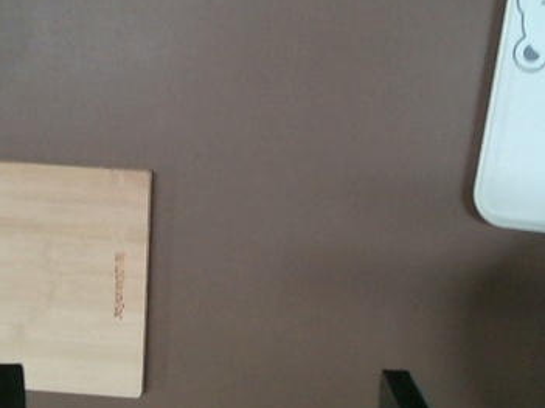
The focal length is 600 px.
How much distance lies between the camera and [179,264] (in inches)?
24.19

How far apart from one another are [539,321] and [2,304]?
552 millimetres

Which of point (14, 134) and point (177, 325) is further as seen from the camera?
point (177, 325)

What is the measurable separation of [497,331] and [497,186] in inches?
5.96

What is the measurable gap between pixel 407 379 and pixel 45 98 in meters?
0.526

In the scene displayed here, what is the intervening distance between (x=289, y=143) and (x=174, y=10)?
0.172 meters

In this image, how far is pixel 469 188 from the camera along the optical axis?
61.1cm

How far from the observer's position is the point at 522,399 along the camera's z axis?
65.0cm

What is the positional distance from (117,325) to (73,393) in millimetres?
94

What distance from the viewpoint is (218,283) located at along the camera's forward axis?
61.9cm

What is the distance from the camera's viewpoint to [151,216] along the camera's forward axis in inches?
23.79

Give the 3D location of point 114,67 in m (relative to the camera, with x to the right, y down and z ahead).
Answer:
(-0.156, -0.134, 0.578)

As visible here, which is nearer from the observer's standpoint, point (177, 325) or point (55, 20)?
point (55, 20)

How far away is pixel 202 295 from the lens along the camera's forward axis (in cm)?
62.1

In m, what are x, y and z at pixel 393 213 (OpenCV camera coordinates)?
(0.121, 0.009, 0.613)

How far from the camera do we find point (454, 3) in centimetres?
58.0

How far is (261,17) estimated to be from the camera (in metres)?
0.575

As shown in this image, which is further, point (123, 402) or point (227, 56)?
point (123, 402)

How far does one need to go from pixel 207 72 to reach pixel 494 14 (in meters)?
0.283

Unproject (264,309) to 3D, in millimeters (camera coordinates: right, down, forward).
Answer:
(-9, 108, 625)

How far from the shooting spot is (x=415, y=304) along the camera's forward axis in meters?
0.630
